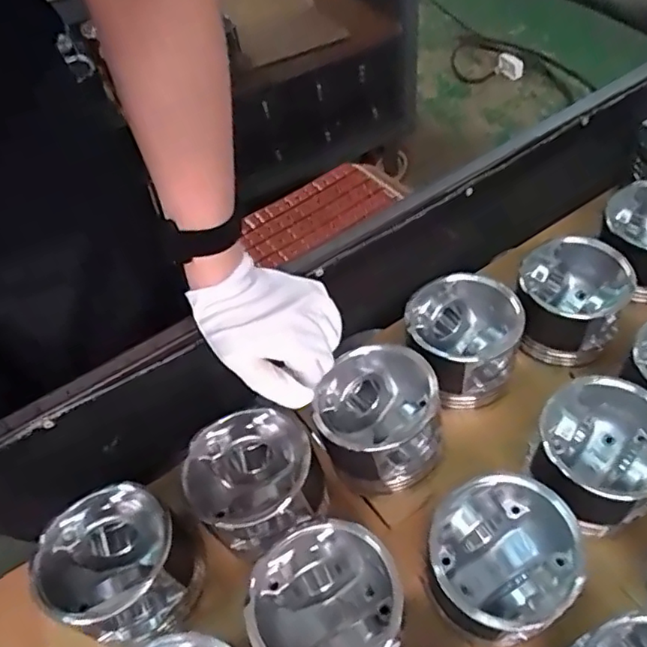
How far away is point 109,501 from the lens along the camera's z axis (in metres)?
0.503

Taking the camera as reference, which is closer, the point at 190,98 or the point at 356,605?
the point at 190,98

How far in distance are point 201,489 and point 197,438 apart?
0.146 feet

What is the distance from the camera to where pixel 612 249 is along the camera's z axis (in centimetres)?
58.9

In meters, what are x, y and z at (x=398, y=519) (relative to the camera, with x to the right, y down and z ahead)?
(0.072, 0.186, 0.542)

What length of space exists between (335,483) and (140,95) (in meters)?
0.367

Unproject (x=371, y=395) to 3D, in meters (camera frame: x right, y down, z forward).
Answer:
(0.047, 0.069, 0.552)

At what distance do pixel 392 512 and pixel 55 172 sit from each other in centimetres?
40.7

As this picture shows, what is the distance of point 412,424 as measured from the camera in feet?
1.602

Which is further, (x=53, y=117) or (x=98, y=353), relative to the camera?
(x=98, y=353)

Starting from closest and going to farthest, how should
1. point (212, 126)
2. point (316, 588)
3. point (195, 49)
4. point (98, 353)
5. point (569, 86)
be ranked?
point (195, 49), point (212, 126), point (316, 588), point (98, 353), point (569, 86)

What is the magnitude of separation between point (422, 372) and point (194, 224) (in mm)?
228

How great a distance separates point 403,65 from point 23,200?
1.083 meters

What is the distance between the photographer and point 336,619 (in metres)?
0.458

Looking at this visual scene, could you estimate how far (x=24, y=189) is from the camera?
1.572ft

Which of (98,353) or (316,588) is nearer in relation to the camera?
(316,588)

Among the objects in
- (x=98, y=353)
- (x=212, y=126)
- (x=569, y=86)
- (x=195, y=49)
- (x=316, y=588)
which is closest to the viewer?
(x=195, y=49)

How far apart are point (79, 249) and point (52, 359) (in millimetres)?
163

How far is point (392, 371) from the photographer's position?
1.808ft

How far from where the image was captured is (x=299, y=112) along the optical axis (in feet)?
4.750

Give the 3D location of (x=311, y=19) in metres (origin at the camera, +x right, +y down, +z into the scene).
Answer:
(-0.023, -0.715, 1.445)

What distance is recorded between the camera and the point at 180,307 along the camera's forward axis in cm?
64.3

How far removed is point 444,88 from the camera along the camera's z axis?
1.908m
